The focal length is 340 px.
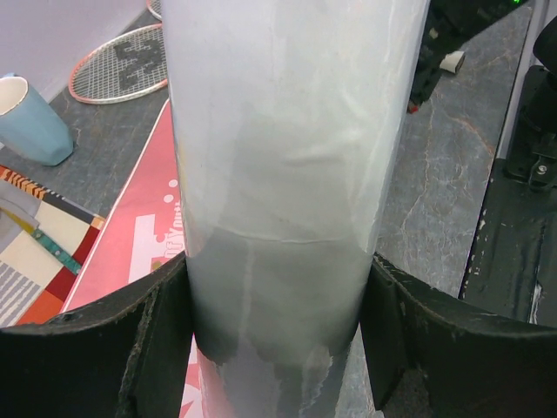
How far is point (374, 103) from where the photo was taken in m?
0.074

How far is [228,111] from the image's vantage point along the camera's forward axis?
71 mm

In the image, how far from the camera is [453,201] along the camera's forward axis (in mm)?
398

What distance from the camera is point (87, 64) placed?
63.6 centimetres

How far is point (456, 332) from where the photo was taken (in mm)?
61

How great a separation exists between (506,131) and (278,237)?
0.468 meters

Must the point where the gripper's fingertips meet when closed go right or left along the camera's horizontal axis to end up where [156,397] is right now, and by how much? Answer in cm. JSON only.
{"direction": "left", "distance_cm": 3.3}

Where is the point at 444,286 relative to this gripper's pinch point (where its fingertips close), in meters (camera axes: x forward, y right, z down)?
(0.202, 0.168, 0.061)

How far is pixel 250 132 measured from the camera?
0.236 ft

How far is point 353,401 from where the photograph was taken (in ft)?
1.025

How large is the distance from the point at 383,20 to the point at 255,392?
0.377ft

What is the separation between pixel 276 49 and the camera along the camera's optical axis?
64mm

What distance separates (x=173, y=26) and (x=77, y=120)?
59.8 centimetres

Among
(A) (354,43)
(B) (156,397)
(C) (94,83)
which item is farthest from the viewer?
(C) (94,83)

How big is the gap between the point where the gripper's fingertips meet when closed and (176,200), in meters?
0.304

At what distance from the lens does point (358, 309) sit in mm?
114

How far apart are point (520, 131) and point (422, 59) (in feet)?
0.721

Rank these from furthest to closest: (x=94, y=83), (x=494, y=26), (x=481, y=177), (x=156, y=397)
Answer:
(x=94, y=83) → (x=494, y=26) → (x=481, y=177) → (x=156, y=397)

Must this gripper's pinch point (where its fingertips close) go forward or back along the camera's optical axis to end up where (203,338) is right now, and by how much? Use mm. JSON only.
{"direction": "back", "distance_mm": 33}

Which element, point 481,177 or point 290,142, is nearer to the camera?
point 290,142

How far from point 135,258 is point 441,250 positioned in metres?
0.343

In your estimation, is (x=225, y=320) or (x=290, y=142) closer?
(x=290, y=142)

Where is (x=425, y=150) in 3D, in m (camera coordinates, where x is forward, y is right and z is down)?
(0.439, 0.182, -0.077)

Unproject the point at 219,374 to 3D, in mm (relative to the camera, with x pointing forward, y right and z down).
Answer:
(118, -22, 57)

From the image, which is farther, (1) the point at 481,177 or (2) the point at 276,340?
(1) the point at 481,177

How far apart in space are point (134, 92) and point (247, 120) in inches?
22.83

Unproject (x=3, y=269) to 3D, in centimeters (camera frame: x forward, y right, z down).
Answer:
(43.3, -35.9, 7.6)
